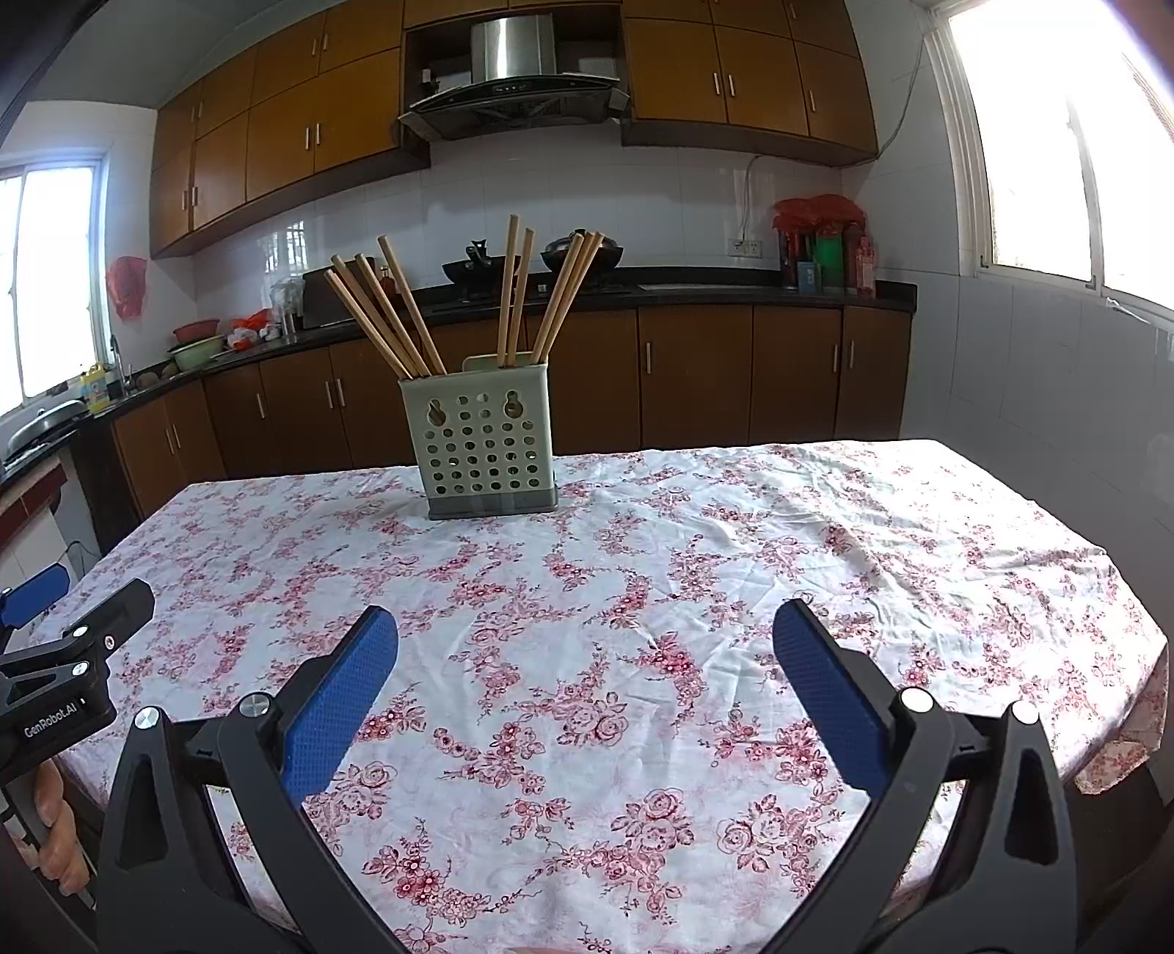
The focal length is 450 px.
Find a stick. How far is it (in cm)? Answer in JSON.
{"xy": [515, 319], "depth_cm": 33.9}
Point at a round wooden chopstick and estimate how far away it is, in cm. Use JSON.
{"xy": [336, 282], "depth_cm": 29.5}
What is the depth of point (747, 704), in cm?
21.8
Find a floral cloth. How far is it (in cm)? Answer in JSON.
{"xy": [585, 756], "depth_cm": 19.9}
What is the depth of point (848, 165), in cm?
154.7
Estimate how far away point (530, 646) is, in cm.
27.4
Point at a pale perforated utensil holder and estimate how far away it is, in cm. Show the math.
Pixel: (478, 425)
Opposite edges: (412, 442), (549, 431)
Span in the image = √((549 - 412)² + (442 - 431)²) = 137 px
True span ≈ 12.7 cm
Depth = focal length × true span / span in the image = 450 × 12.7 / 137 = 41.7 cm
